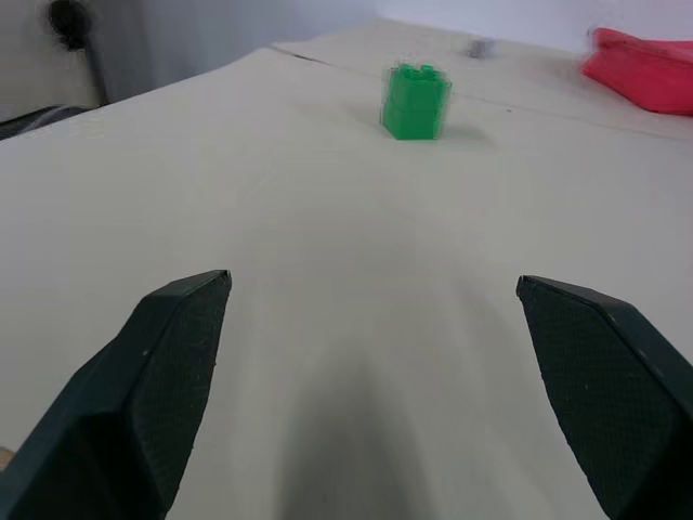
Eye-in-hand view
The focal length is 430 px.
<question>So how far away from us is the point at (470, 377) in this picture?
A) 20.0 cm
B) 13.5 cm
C) 29.7 cm</question>
<answer>B)</answer>
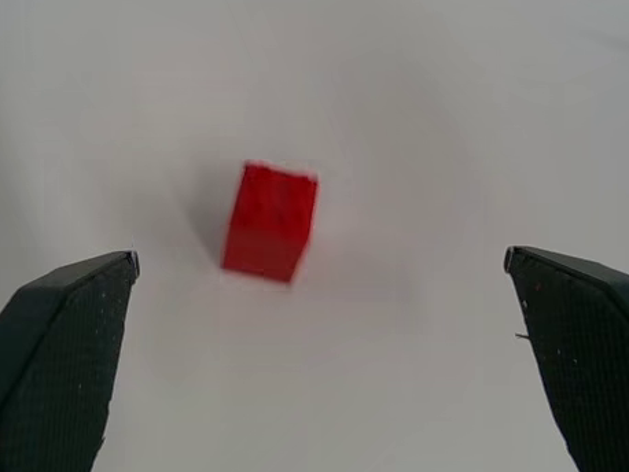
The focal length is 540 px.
<question>So how far away from us is the point at (289, 257) in this picture?
A) 101.2 cm
B) 46.5 cm
C) 21.4 cm
D) 9.8 cm</question>
<answer>C)</answer>
